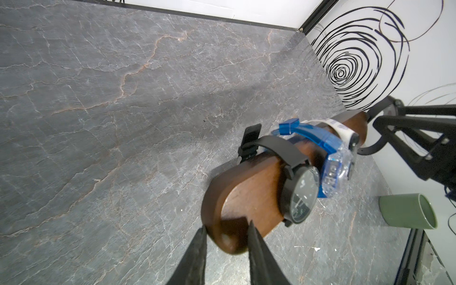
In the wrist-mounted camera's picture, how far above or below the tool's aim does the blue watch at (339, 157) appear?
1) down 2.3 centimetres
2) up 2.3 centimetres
2)

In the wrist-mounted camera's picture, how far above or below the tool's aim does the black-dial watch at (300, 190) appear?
up 1.4 centimetres

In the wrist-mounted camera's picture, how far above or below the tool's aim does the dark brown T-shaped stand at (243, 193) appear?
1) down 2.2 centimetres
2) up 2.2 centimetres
2)

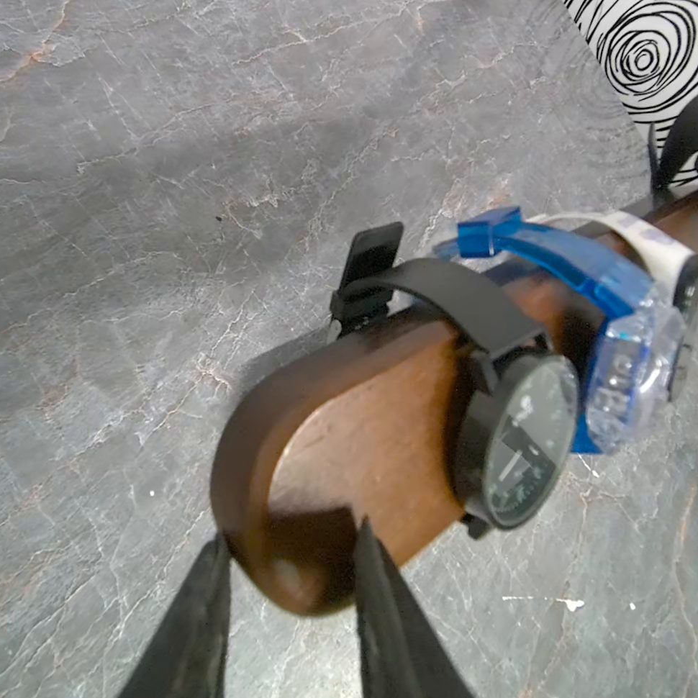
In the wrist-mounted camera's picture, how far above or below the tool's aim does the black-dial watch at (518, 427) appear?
up 1.6 centimetres

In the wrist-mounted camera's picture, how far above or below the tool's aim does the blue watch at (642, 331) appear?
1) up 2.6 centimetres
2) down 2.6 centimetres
1)

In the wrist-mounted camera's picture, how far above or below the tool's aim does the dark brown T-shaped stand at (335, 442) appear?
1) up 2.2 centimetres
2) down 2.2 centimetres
1)

